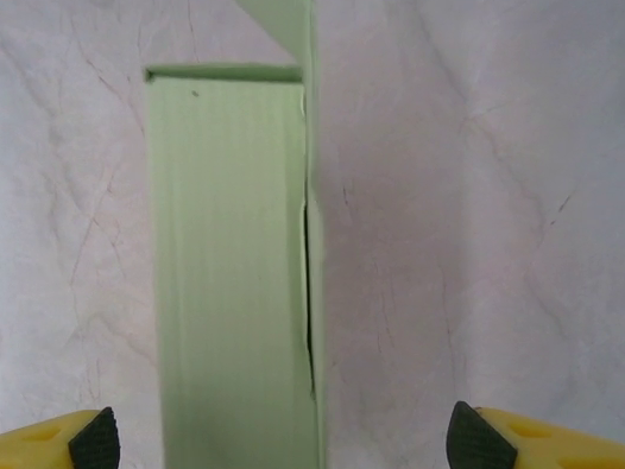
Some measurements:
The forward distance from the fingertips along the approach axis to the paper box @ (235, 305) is 0.030 meters.
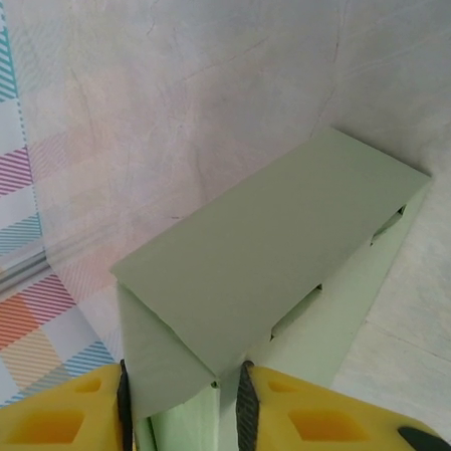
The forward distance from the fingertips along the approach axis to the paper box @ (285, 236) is 0.030 meters.
